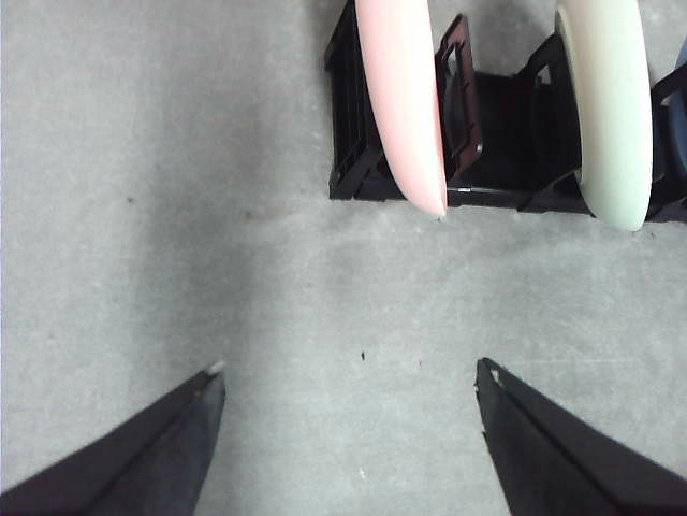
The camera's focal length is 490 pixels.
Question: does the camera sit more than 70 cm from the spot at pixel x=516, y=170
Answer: no

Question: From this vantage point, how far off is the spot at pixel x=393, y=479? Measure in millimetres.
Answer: 314 mm

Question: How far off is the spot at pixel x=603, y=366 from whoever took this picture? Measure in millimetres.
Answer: 383 mm

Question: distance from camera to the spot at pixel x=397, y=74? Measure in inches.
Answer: 9.3 in

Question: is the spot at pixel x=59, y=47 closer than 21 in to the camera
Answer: yes

